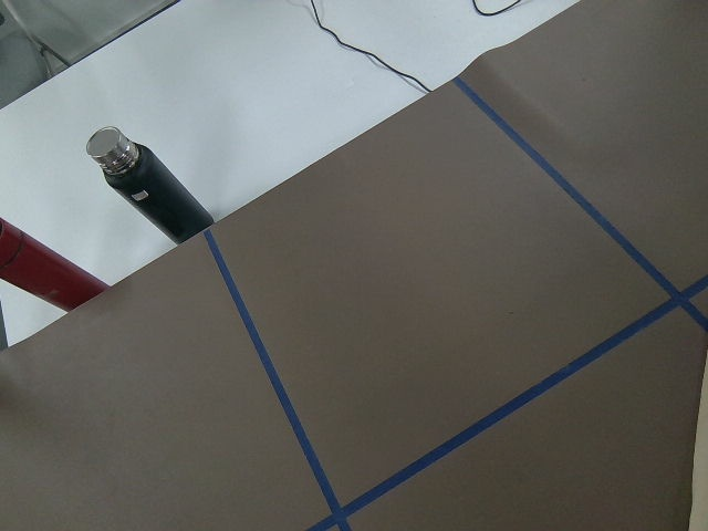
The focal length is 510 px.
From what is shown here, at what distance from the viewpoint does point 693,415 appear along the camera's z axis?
46.8 centimetres

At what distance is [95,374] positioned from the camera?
2.093 feet

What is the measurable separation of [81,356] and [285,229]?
0.306 meters

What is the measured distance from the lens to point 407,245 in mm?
615

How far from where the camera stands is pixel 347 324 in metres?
0.588

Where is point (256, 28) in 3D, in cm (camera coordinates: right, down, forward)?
(-19.7, -48.0, 102.7)

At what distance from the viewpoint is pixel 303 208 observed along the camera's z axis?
67.4cm

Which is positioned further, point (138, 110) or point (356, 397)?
point (138, 110)

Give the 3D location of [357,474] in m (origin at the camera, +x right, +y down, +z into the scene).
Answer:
(0.003, 0.206, 0.516)

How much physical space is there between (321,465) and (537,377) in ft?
0.774

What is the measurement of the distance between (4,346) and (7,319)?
50 mm

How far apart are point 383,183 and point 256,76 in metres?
0.455

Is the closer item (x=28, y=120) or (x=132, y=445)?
(x=132, y=445)

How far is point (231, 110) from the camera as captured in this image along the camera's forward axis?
94.7 centimetres

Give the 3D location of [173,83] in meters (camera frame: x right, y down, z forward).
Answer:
(-0.360, -0.367, 1.020)

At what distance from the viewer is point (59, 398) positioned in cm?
63.5

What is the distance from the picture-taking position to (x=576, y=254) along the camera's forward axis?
1.838ft

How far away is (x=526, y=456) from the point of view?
487 millimetres

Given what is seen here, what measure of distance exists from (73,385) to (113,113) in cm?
61.5

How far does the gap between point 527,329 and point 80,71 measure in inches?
42.55

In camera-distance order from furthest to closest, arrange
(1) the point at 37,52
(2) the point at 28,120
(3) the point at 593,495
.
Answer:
(1) the point at 37,52
(2) the point at 28,120
(3) the point at 593,495

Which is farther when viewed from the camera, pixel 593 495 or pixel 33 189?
pixel 33 189

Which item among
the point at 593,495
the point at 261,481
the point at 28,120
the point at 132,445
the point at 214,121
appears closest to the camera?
the point at 593,495
